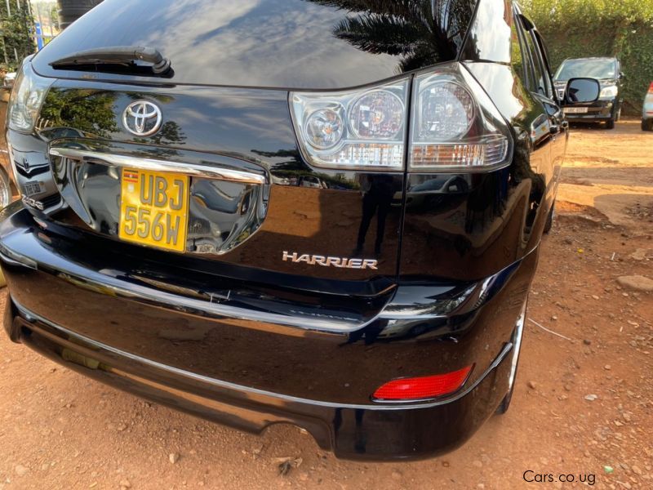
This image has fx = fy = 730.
[request] Estimate, in the real 3D scene, the distance from the rear tail light at (387, 118) to the red tail light lens at (423, 386). No need to be exact. Spell it out.
[reply] Seventy-nine centimetres.
[request] How far apart are the chrome trim strip at (238, 386) and the rear windshield wiper at (116, 58) in real space, point to point? No need to be exact. Spell it out.
[reply] One hundred ten centimetres.
[request] how wide the yellow license plate at (154, 209) is? No need to be exact. Spell it out.
[reply] Twenty-six centimetres.
[request] Depth estimate for the yellow license plate at (154, 209), please. No need to be exact. Spell it out.
[reply] Two hundred twenty-five centimetres.
[request] Roughly how far is the yellow license plate at (154, 209) from the rear bumper at (271, 408) in the actual scene? No need to be exact. Spell it out.
[reply] Seventy-one centimetres.
[request] i need the depth for the rear tail light at (387, 118)
No need to be exact. Spell it out.
[reply] Two hundred seven centimetres.
[request] Estimate how far from the lens the rear bumper at (271, 408) is. No need to be exact. Spell it out.
[reply] Two hundred twenty-four centimetres.
